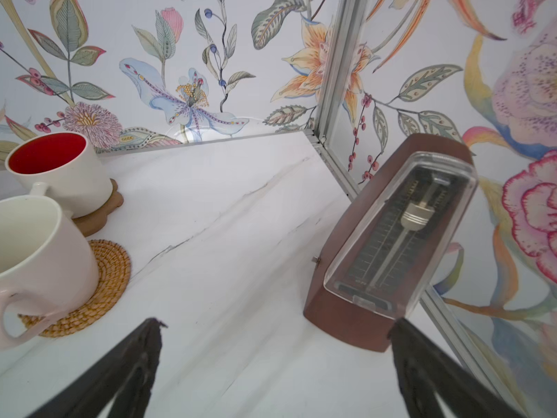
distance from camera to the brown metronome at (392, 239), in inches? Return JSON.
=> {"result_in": 7.1}
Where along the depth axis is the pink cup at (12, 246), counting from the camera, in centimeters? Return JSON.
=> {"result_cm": 22.2}
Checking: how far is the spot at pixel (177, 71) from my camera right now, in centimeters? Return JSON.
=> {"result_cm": 40.9}
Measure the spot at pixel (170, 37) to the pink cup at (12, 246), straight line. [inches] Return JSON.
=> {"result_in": 13.5}
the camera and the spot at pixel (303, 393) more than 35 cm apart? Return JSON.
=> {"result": false}
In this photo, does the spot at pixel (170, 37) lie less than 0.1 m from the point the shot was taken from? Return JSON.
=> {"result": false}
